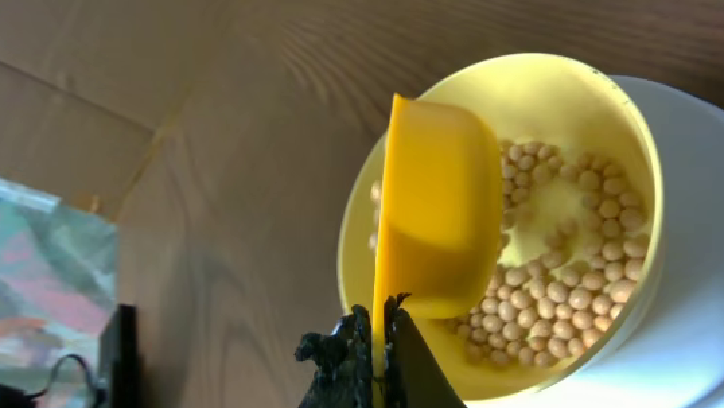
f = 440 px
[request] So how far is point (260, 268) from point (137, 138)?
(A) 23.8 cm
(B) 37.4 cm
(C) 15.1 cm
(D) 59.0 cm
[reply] D
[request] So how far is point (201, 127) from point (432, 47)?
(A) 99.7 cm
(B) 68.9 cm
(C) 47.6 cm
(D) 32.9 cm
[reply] C
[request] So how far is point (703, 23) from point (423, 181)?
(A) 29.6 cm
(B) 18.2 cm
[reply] B
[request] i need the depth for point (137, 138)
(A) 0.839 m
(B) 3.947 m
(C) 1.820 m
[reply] A
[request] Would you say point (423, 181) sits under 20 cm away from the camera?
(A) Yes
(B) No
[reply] A
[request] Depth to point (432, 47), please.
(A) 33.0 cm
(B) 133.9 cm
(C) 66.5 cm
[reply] A
